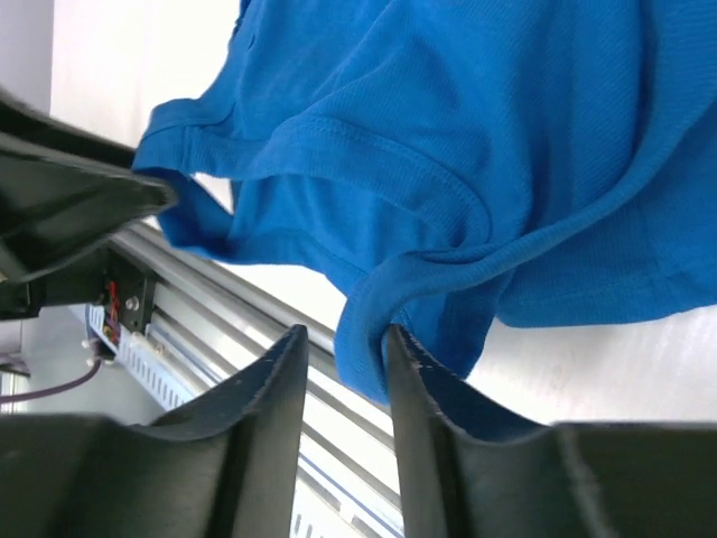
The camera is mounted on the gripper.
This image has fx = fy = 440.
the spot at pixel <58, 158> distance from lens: 0.20 metres
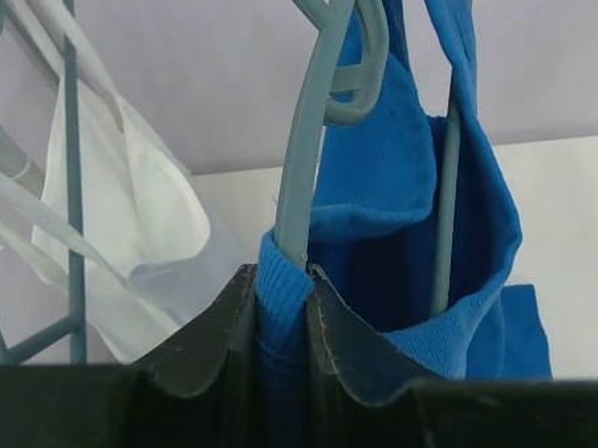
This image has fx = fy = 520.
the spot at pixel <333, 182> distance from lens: 0.19 metres
